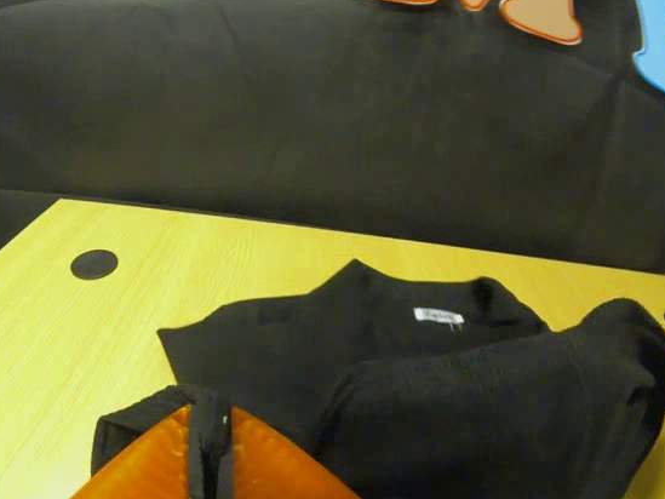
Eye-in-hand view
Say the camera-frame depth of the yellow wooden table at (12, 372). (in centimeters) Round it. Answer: ~21 centimeters
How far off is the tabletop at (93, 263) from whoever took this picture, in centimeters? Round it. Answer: ~34 centimeters
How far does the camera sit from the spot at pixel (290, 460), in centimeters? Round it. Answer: ~10 centimeters
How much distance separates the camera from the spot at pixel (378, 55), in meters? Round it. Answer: ~0.41 meters
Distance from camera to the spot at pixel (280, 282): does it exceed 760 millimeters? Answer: no
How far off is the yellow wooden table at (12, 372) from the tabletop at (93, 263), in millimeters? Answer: ~169 millimeters
